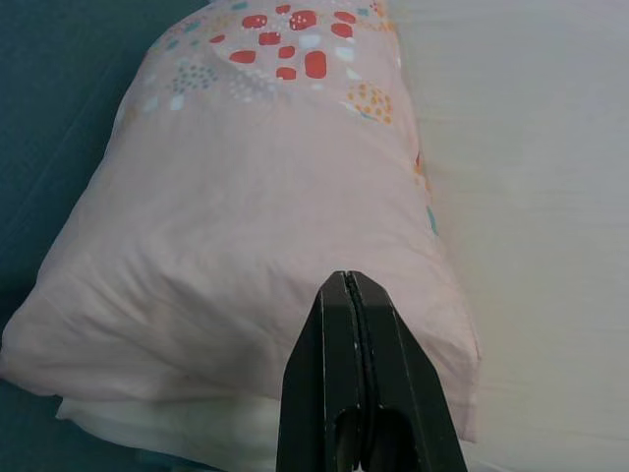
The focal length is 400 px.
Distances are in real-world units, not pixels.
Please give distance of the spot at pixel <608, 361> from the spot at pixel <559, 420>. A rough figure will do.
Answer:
About 6 cm apart.
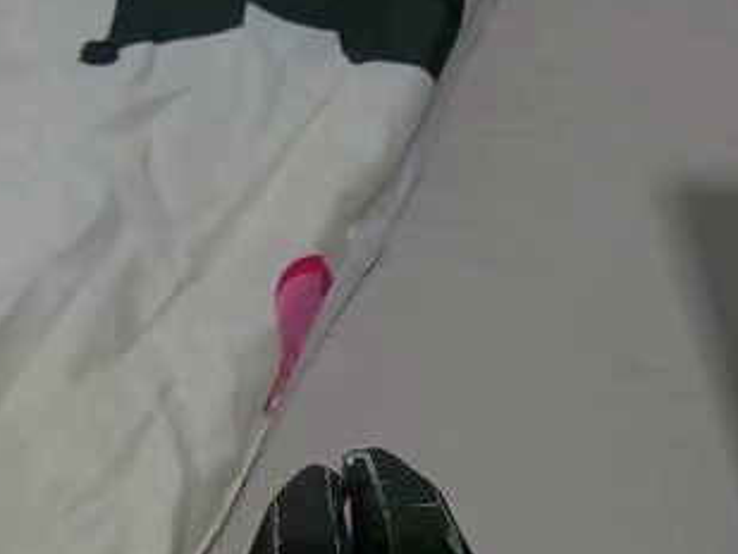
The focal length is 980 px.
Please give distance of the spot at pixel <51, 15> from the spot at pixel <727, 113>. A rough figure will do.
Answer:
About 34 cm apart.
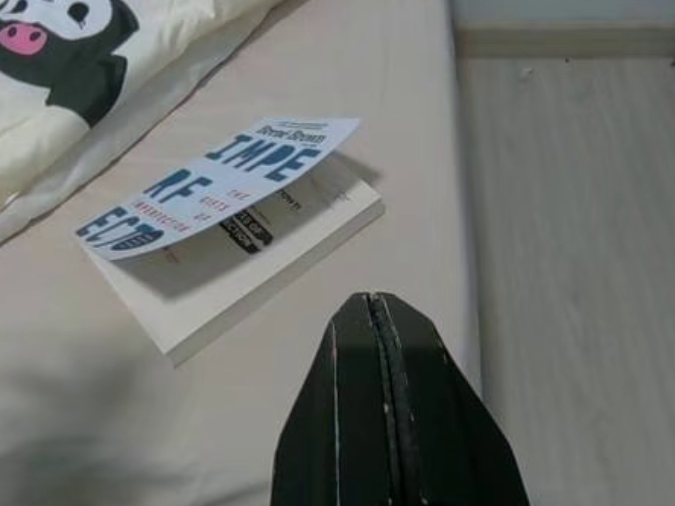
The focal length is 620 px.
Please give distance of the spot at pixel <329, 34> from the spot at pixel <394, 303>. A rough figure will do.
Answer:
About 57 cm apart.
